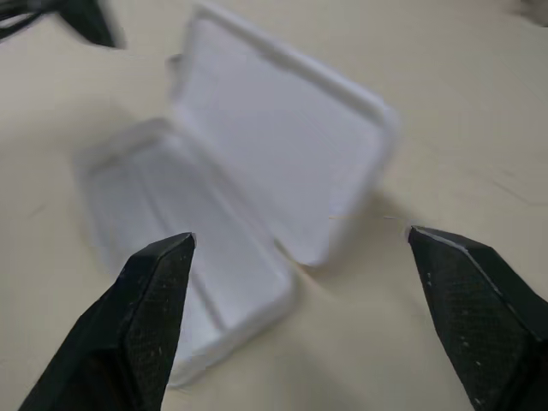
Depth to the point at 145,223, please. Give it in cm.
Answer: 23 cm
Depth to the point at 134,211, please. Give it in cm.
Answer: 24 cm
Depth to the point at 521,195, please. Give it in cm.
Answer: 21 cm
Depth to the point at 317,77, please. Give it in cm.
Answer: 17 cm
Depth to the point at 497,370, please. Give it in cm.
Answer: 6 cm
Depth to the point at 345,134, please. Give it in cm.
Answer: 16 cm
